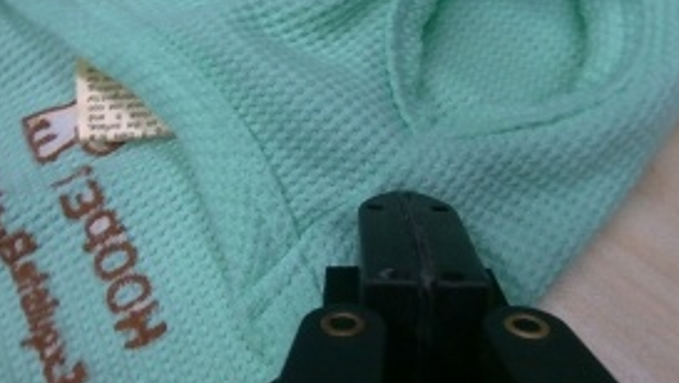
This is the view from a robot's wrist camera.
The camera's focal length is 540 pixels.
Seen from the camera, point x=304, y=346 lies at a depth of 64 mm.
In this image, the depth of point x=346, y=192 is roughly 98 mm.
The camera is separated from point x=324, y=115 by 100 mm.
